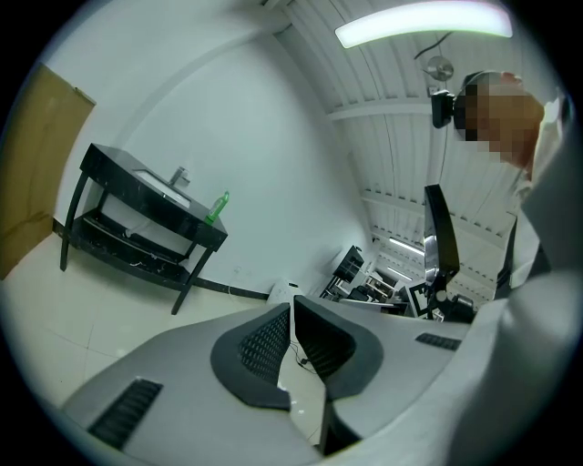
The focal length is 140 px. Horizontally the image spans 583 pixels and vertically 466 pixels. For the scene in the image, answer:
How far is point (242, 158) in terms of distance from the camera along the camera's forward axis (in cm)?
116.3

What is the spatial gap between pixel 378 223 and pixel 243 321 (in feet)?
13.869

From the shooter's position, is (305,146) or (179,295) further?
(305,146)

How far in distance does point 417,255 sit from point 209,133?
5372mm

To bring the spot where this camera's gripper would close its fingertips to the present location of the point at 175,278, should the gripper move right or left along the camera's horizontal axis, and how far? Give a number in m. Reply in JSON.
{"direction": "left", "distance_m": 0.825}

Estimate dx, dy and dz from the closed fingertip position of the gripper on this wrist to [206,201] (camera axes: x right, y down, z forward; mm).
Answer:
(-789, -314, 1000)

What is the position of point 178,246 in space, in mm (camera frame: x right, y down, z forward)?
(-1037, 142, 1029)

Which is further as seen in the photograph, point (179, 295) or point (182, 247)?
point (182, 247)

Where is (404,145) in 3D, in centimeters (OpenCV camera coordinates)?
(143.4, -110.7, 132.4)

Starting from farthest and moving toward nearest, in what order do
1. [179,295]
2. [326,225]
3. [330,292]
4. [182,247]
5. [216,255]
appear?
[330,292] > [326,225] > [216,255] > [182,247] > [179,295]

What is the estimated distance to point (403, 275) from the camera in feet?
14.215

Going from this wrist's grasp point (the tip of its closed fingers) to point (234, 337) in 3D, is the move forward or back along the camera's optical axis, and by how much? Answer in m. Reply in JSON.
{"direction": "back", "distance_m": 0.054}

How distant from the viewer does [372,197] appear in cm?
255.4

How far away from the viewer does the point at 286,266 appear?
208.1 cm

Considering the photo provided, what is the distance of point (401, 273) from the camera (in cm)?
439.0

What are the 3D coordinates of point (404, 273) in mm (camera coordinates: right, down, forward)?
(4272, 1665, 4346)

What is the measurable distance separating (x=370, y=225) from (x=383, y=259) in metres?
2.275

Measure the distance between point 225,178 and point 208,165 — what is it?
0.195 metres

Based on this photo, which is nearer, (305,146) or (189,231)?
(189,231)

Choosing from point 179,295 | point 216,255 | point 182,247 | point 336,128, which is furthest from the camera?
point 336,128

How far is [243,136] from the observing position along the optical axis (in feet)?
3.553

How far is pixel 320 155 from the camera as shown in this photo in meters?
1.686

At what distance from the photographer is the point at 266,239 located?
1.673 m

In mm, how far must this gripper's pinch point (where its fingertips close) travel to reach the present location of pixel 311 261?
2426

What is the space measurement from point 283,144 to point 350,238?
251.8cm

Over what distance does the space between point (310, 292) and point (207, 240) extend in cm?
265.9

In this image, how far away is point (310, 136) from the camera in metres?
1.484
